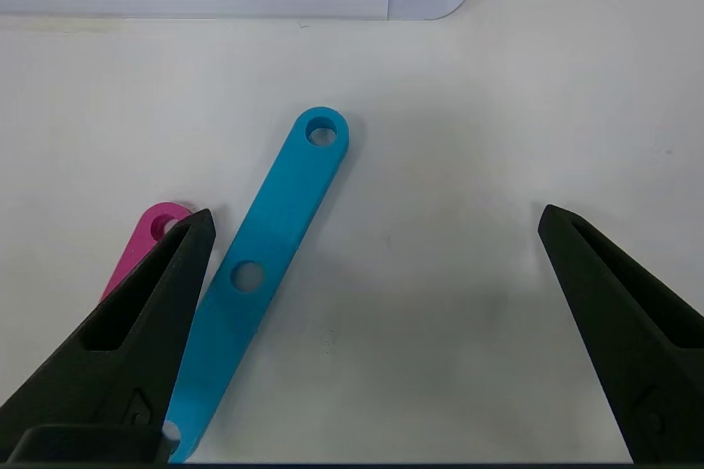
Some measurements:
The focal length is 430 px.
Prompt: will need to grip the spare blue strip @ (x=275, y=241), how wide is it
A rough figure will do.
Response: 19 millimeters.

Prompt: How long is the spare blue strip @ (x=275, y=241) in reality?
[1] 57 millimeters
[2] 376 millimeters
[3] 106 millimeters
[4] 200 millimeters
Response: [3]

